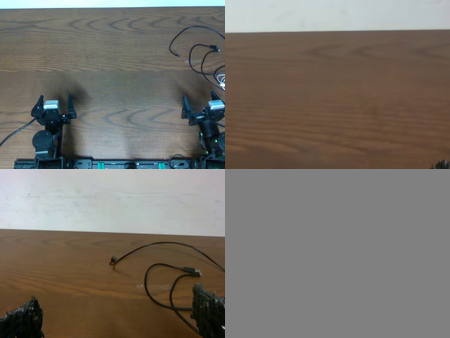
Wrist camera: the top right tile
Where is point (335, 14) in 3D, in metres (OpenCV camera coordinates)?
(-0.005, -0.149, 0.594)

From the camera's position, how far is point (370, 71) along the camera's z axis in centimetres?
47.5

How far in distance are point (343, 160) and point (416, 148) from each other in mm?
87

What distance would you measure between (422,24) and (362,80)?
9.91 inches

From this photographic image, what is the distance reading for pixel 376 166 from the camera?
0.308 m

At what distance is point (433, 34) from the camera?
603 millimetres

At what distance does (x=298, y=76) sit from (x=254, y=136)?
0.149 metres

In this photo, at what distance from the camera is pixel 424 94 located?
42.2 centimetres

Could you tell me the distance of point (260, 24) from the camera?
595mm

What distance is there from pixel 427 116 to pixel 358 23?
0.292 meters

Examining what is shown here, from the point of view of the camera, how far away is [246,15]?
1.912 ft

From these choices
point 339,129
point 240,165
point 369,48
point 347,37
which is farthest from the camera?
point 347,37

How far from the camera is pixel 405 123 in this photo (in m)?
0.369

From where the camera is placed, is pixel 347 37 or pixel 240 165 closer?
pixel 240 165

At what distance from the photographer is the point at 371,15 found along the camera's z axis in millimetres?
600

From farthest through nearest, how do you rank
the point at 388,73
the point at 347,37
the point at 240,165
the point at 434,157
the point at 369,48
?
the point at 347,37 → the point at 369,48 → the point at 388,73 → the point at 434,157 → the point at 240,165

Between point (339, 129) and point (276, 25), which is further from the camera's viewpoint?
point (276, 25)

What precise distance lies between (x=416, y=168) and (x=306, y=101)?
170 millimetres

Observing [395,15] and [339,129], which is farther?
[395,15]

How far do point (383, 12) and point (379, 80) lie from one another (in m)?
0.207

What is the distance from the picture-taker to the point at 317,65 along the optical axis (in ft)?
1.601

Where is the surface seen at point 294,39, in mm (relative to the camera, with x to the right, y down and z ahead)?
(-91, -95, 577)

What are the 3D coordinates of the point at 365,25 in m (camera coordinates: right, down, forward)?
(0.058, -0.127, 0.611)
